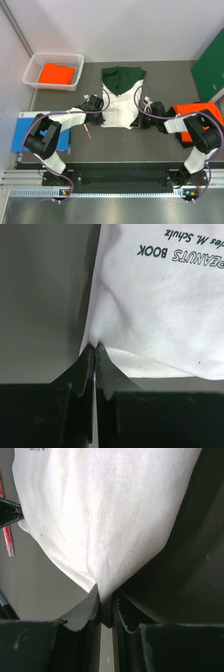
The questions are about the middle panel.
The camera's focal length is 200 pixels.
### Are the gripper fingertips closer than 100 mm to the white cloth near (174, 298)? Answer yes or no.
Yes

